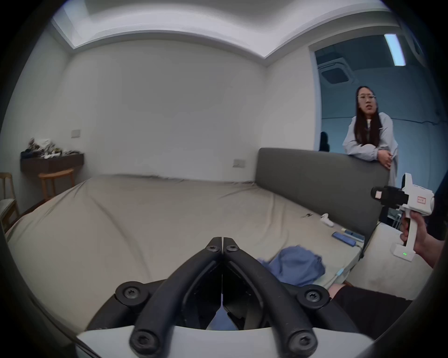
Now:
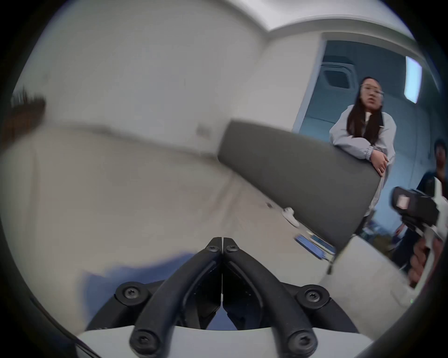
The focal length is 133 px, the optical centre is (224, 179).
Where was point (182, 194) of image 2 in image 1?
[246, 221]
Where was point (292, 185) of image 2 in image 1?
[323, 195]
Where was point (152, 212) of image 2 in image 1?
[235, 237]
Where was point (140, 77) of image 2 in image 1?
[174, 127]
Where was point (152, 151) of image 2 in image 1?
[203, 190]
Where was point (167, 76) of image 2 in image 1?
[197, 122]
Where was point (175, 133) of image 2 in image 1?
[215, 169]
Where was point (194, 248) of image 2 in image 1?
[270, 252]
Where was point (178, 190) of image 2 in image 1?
[242, 218]
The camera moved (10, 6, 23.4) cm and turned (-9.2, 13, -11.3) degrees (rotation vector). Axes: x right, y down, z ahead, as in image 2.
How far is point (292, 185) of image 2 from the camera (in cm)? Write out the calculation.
Match in image 1: (323, 195)
Lens distortion: too large to triangulate
Depth ~ 76.1 cm
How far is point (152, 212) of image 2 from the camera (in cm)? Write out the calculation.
Match in image 1: (235, 237)
Lens distortion: too large to triangulate
Depth ~ 37.4 cm
